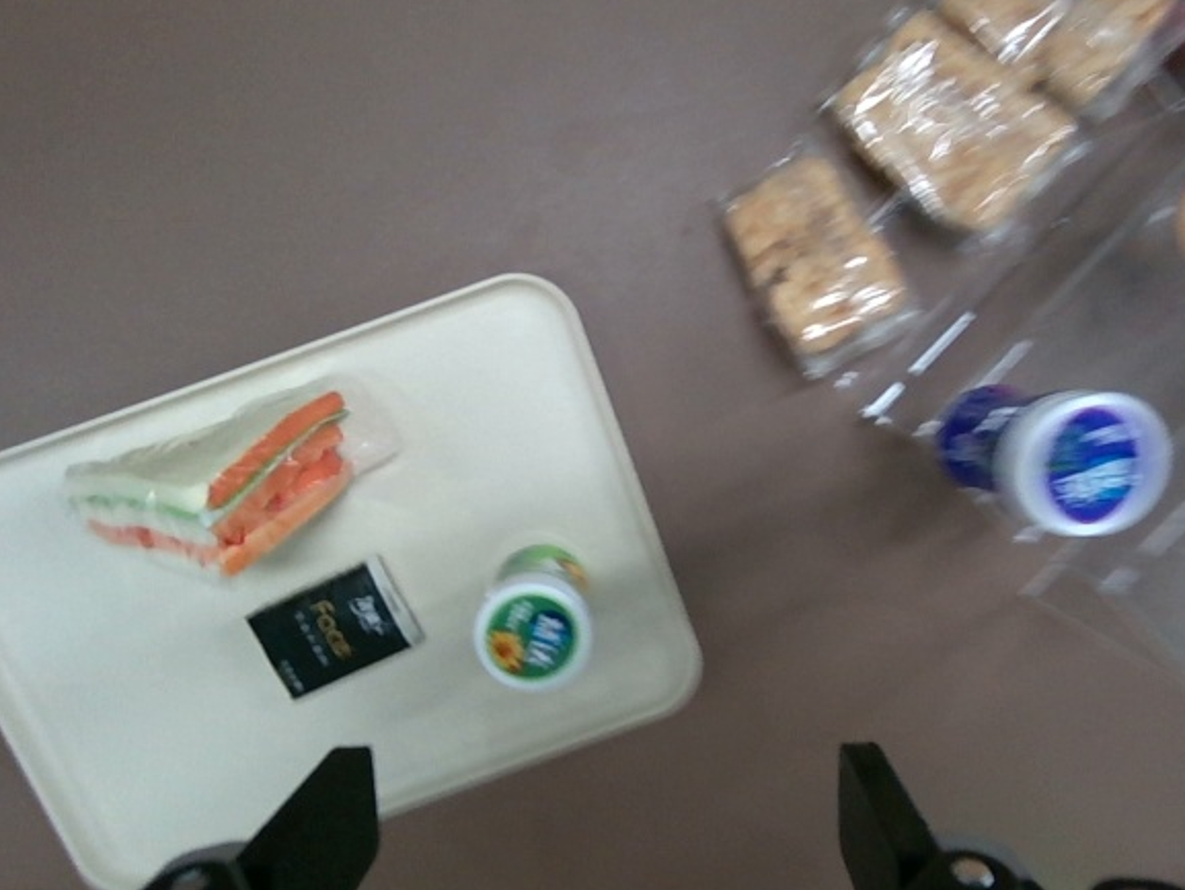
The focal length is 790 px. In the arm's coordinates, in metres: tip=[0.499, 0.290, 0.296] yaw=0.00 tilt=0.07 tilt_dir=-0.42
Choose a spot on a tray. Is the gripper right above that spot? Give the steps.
Tray: at (159, 740)
Where the gripper would land: (618, 492)
Offset right in the image ≈ -0.269 m
Offset up in the image ≈ -0.137 m
Image right, in the arm's axes = (cos(yaw), sin(yaw)) = (cos(0.00), sin(0.00)) = (1.000, 0.000)
Image up, in the arm's axes = (-sin(yaw), cos(yaw)) = (0.000, 1.000)
Move = offset right * image right + offset up * image up = -0.269 * (1.000, 0.000) + (-0.137) * (0.000, 1.000) = (-0.269, -0.137) m
New position = tip + move = (0.499, 0.290) + (-0.269, -0.137) = (0.230, 0.153) m
Length of the move = sqrt((-0.269)^2 + (-0.137)^2) = 0.302 m
Lined up (within 0.02 m)? 0.302 >= 0.02, so no
